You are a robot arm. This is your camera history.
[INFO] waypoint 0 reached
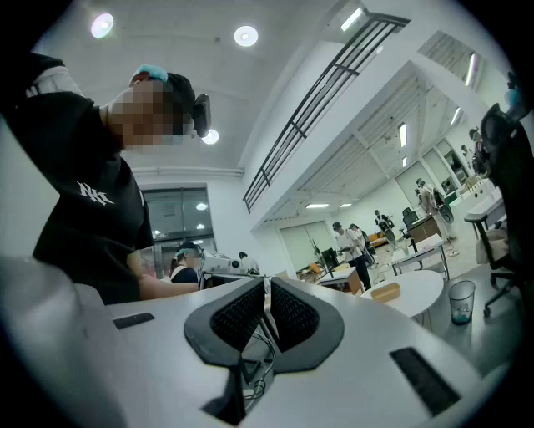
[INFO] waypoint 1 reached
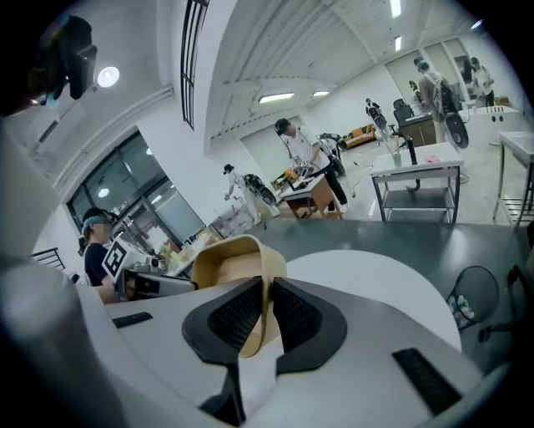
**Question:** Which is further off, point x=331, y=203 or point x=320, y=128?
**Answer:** Point x=320, y=128.

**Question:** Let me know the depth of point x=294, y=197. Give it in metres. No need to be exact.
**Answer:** 1.7 m.

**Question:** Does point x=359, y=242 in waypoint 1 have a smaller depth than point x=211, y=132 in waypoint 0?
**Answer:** Yep.

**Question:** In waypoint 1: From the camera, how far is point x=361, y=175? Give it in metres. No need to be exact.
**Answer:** 2.3 m.

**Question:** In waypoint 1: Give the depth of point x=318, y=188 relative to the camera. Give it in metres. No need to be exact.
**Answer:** 1.5 m.

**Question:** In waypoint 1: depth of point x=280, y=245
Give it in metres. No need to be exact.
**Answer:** 1.7 m.

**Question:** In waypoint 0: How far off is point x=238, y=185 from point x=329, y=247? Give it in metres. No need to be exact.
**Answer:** 5.2 m.

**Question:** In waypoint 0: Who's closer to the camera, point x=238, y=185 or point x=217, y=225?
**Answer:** Point x=217, y=225.

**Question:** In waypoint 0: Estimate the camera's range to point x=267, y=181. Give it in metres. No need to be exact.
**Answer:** 3.3 m.

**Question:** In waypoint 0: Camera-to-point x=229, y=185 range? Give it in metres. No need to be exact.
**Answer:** 4.6 m.

